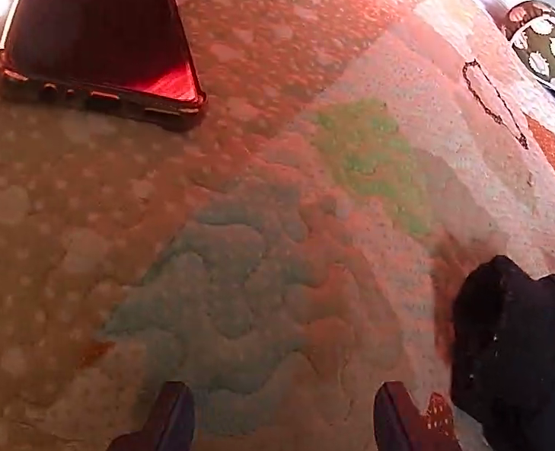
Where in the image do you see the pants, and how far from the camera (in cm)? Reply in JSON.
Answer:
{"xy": [531, 359], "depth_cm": 17.2}

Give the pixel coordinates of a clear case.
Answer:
(102, 33)

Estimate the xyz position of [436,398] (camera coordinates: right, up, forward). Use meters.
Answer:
(0.070, -0.074, 0.186)

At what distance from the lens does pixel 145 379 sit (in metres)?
0.126

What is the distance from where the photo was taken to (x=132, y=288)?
0.132m

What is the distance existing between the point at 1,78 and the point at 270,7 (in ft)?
0.613

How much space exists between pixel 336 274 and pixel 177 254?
0.066 meters

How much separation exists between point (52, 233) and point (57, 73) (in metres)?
0.055

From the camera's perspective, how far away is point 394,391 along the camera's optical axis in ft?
0.341

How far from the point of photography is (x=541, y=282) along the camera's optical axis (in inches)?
8.05

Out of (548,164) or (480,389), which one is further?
(548,164)

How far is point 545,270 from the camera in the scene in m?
0.309

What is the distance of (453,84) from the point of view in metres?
0.375

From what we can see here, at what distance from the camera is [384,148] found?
10.00 inches

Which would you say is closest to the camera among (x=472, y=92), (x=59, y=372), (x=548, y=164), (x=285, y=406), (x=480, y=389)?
(x=59, y=372)

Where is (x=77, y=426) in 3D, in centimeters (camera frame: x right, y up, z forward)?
(-5.9, -5.7, 11.8)

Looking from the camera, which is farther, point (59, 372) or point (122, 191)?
point (122, 191)

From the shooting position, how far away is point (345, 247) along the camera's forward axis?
0.190m

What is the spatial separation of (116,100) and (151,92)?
13 mm
